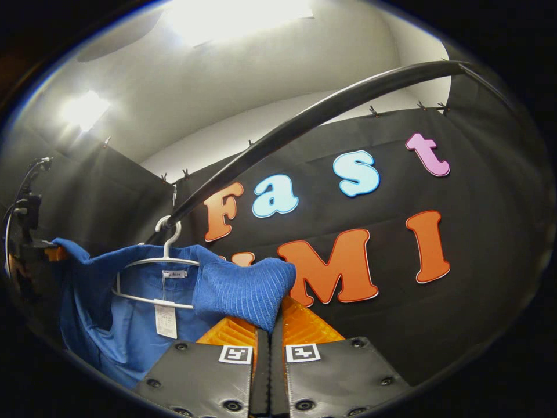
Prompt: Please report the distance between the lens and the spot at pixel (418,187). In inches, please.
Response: About 24.1 inches from the camera.

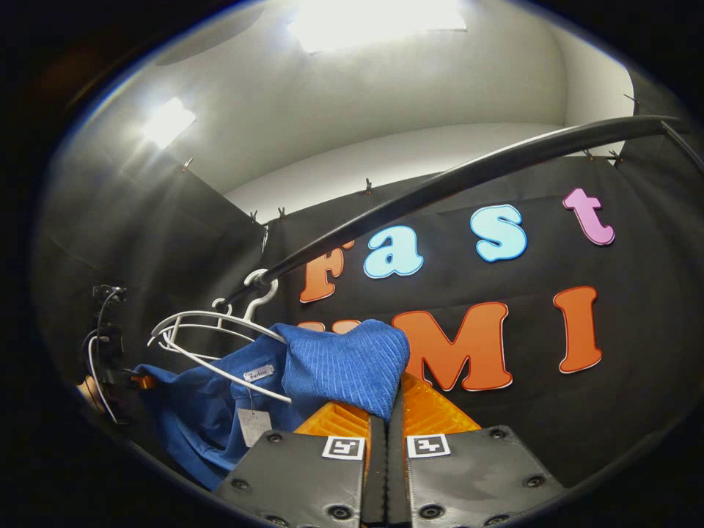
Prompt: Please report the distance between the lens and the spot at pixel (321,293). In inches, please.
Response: About 37.7 inches from the camera.

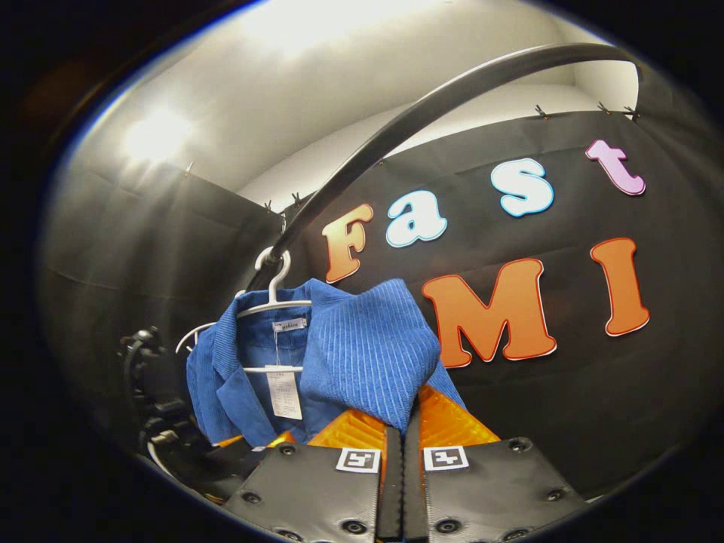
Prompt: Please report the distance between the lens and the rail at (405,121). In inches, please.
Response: About 4.3 inches from the camera.

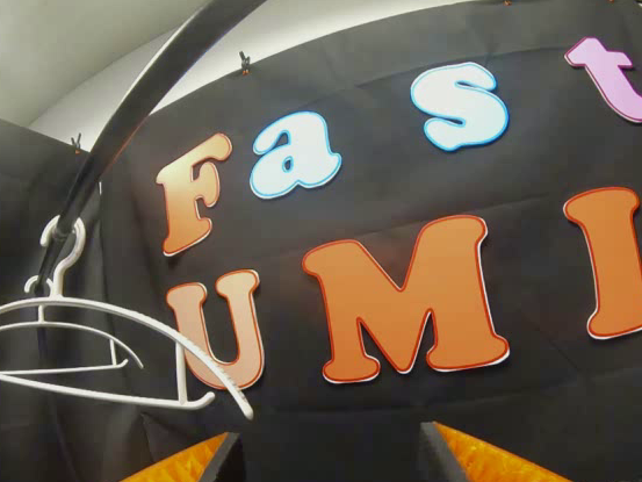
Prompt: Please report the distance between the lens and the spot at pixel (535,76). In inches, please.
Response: About 26.5 inches from the camera.

